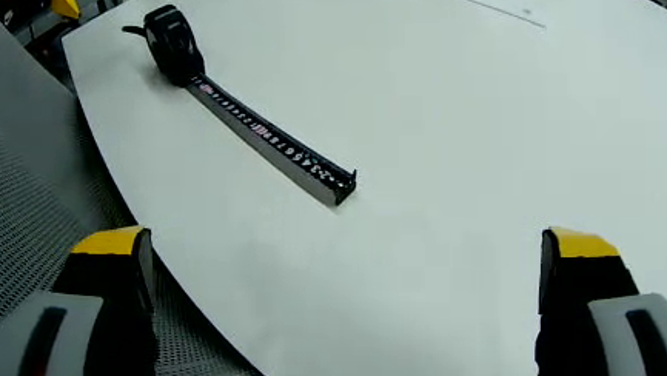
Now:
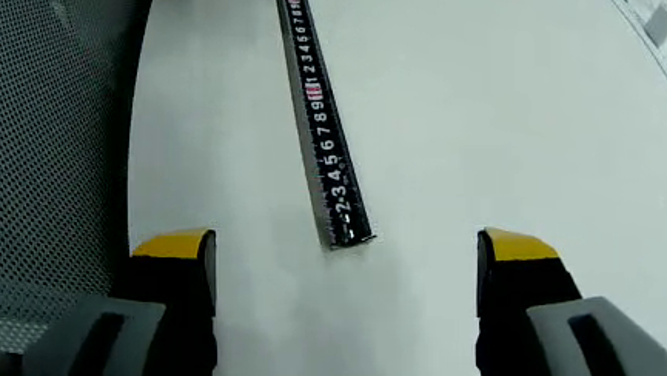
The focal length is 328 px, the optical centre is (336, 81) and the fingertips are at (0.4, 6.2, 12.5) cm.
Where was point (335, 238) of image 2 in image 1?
[332, 192]
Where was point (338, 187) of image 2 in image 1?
[313, 167]
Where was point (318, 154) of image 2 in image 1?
[288, 157]
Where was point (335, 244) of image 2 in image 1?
[338, 201]
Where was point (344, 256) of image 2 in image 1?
[347, 204]
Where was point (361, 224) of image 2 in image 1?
[344, 176]
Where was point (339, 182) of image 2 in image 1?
[312, 164]
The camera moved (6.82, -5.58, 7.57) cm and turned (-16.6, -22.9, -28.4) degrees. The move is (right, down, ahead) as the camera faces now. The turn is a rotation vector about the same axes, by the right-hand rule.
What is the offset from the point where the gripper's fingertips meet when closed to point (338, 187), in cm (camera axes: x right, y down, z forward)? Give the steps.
Same point in image 1: (313, 167)
Lens distortion: small
With the camera's turn undone = (313, 167) rotated by (16.6, 22.9, 28.4) degrees = (426, 85)
Shift in y = 85 - 187 = -102 px
Pixels from centre = 85 - 81 = 4 px
Depth = (focal length * move down - pixels from centre * move ahead) / shift = (328 * (-5.58) - 4 * 7.57) / (-102) = (-1830.24 - 30.28) / (-102) = -1860.52 / (-102) = 18.2 cm
Right of the camera ≈ 0.1 cm
Down from the camera ≈ 6.1 cm
From the fingertips = (right, down, depth) - fingertips = (0.1, 6.1, 18.2) - (0.4, 6.2, 12.5) = (-0.3, -0.1, 5.7) cm
Between the fingers? no
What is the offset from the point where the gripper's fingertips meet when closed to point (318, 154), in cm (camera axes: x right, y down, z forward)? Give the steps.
Same point in image 1: (288, 157)
Lens distortion: small
With the camera's turn undone = (288, 157) rotated by (16.6, 22.9, 28.4) degrees = (409, 64)
Shift in x = 409 - 318 = 91 px
Pixels from centre = 409 - 336 = 73 px
Depth = (focal length * move right - pixels from centre * move ahead) / shift = (328 * 6.82 - 73 * 7.57) / 91 = (2236.96 - 552.61) / 91 = 1684.35 / 91 = 18.5 cm
Right of the camera = (x - centre x) * depth / focal length = (318 - 336) * 18.5 / 328 = -1.0 cm
Down from the camera = (y - centre y) * depth / focal length = (154 - 81) * 18.5 / 328 = 4.1 cm
From the fingertips = (right, down, depth) - fingertips = (-1.0, 4.1, 18.5) - (0.4, 6.2, 12.5) = (-1.4, -2.1, 6.0) cm
Between the fingers? no
